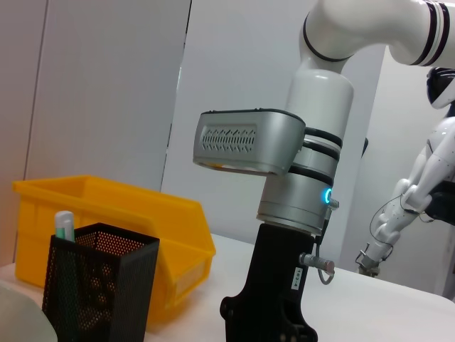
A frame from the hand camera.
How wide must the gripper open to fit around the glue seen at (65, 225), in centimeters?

about 1.5 centimeters

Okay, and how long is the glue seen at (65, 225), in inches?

about 1.0 inches

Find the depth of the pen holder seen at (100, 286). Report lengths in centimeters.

about 36.3 centimeters

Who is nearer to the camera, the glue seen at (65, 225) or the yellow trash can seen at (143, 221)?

the glue

